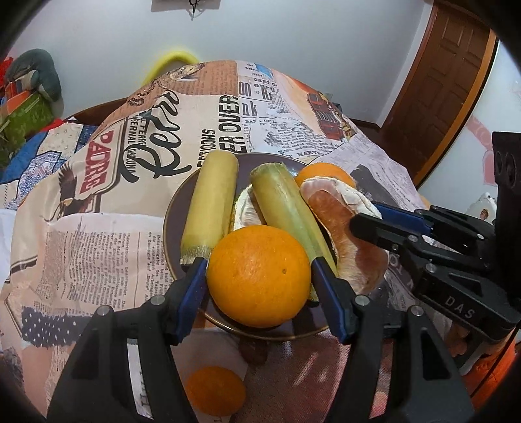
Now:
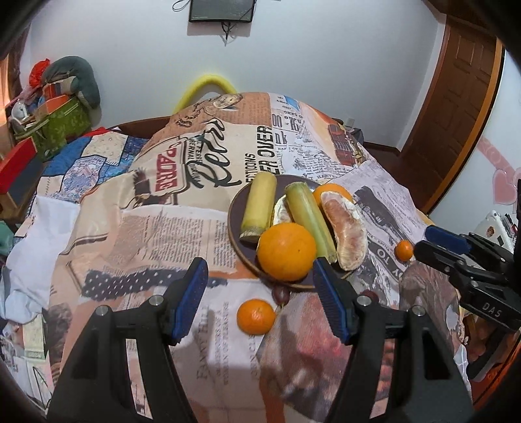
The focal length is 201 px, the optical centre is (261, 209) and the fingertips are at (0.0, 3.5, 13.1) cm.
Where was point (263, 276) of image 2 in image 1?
[220, 324]
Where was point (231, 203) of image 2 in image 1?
[170, 201]
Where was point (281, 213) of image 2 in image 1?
[246, 215]
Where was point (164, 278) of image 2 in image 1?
[82, 330]
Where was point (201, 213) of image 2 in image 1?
[128, 222]
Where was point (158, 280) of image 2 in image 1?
[77, 333]
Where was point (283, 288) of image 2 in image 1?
[254, 342]
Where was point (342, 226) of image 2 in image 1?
[341, 233]
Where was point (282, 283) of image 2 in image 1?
[251, 337]
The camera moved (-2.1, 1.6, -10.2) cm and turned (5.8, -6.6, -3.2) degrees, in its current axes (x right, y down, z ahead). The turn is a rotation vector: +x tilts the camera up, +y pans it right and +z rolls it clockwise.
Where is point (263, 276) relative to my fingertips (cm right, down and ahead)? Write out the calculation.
Match in image 1: (220, 324)
Lens distortion: too large to triangulate
Depth: about 21.2 cm
Right of the camera: about 0.3 cm
Down from the camera: about 7.3 cm
From the fingertips = (right, down, depth) - fingertips = (0.3, 7.3, 21.2) - (0.0, 3.5, 13.1) = (0.3, 3.8, 8.1) cm
Is that point where the fingertips would close? no
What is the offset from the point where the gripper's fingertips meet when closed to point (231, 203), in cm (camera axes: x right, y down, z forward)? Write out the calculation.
Match in image 1: (170, 201)
Lens distortion: too large to triangulate
Depth: about 27.6 cm
Right of the camera = (x - centre x) * depth / focal length = (231 - 261) * 27.6 / 201 = -4.1 cm
Down from the camera = (y - centre y) * depth / focal length = (203 - 209) * 27.6 / 201 = -0.8 cm
From the fingertips = (right, down, depth) - fingertips = (-4.1, -0.8, 27.6) - (0.0, 3.5, 13.1) = (-4.1, -4.3, 14.5) cm
Is that point where the fingertips would close? no
